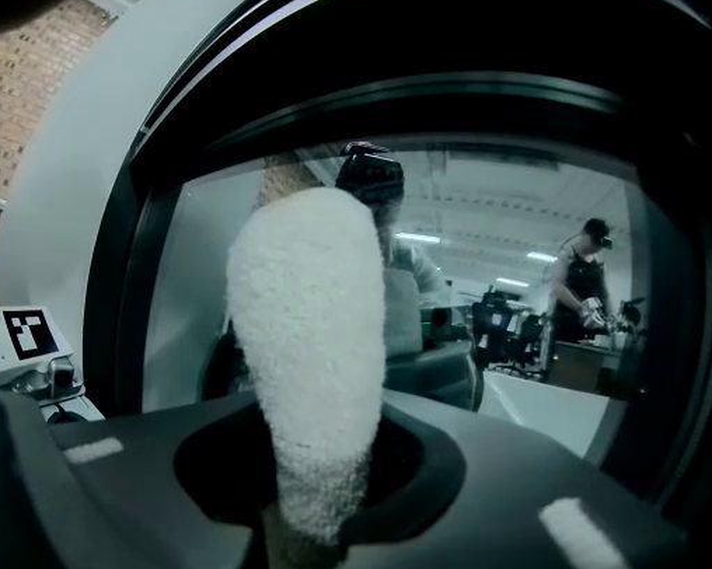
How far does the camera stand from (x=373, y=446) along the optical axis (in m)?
0.07

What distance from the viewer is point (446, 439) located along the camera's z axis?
0.183 ft

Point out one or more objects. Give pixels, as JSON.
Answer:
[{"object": "cloth", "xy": [307, 338]}, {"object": "glass", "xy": [508, 285]}]

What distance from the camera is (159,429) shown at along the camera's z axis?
0.04m

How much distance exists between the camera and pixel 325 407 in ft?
0.21

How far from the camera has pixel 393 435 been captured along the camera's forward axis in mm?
71

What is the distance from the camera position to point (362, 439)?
71 mm

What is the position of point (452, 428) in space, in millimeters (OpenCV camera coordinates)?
(33, 47, 61)

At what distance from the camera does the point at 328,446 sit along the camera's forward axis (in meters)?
0.06

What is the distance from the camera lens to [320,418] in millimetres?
64
